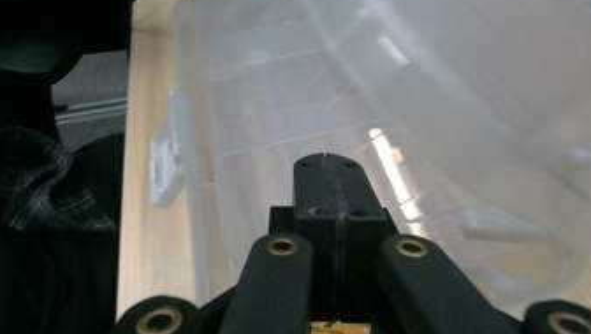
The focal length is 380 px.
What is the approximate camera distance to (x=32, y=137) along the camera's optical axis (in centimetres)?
40.2

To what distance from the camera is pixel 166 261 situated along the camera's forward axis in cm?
29.7

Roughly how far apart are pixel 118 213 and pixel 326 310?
0.351 metres

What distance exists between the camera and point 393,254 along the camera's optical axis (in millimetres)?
69

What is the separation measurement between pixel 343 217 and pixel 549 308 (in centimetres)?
3.7

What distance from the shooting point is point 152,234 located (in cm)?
31.2

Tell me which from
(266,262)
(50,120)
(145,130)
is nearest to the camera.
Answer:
(266,262)

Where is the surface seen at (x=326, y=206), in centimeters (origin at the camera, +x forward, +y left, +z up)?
(8.2, -0.6, -0.8)

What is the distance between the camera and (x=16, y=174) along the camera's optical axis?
39.4 cm

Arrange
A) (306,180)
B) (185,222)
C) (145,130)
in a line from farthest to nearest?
(145,130), (185,222), (306,180)

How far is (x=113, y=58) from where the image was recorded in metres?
1.518

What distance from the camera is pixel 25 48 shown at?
0.394 metres

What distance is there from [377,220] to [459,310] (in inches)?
1.00

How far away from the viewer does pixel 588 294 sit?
273mm

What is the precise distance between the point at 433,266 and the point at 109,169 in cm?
41.1

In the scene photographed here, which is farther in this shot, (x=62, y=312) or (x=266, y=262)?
(x=62, y=312)

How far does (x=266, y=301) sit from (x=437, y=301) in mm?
25

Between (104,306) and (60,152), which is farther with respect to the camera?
(60,152)

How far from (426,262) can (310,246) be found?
0.020 metres

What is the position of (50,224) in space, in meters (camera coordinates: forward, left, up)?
(0.342, 0.224, -0.052)

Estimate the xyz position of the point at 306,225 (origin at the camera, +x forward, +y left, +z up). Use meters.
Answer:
(0.078, -0.002, -0.012)

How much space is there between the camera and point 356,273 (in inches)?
3.12

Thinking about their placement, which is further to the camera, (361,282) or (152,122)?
(152,122)
